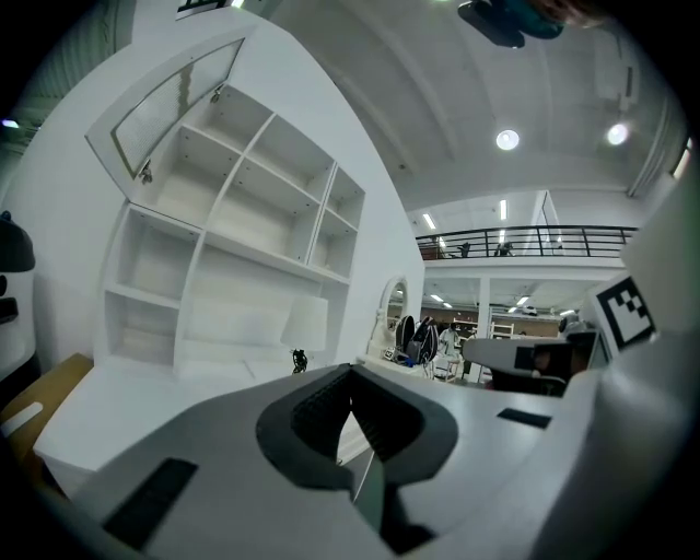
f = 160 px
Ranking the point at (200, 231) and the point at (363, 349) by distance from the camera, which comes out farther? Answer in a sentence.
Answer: The point at (363, 349) is further away.
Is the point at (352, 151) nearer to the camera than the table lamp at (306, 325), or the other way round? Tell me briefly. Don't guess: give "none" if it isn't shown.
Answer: Looks like the table lamp at (306, 325).
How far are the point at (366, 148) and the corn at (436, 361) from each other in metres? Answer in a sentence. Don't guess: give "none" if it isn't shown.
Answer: none
